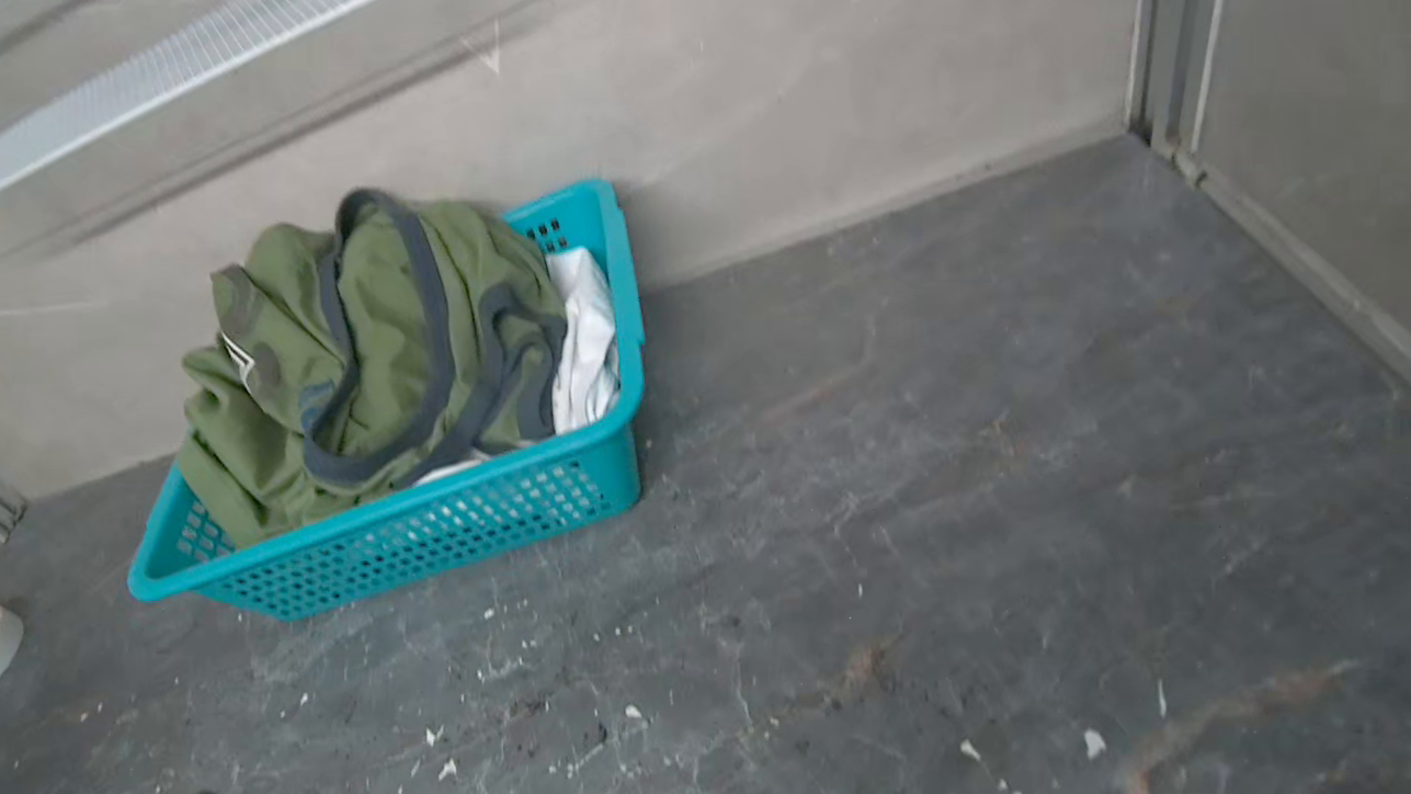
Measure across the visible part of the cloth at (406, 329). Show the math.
Physical size ~ 27.9 cm
Opposite edges: (185, 411), (549, 278)
Apparent size = sqrt((549 - 185)**2 + (411 - 278)**2) = 388 px
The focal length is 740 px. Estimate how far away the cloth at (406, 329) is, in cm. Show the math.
Depth = focal length * physical size / apparent size = 740 * 27.9 / 388 = 53.2 cm
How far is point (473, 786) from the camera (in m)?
0.400
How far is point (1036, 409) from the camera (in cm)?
41.5
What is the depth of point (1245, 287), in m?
0.414
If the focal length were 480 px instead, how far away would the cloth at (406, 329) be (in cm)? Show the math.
Depth = focal length * physical size / apparent size = 480 * 27.9 / 388 = 34.5 cm
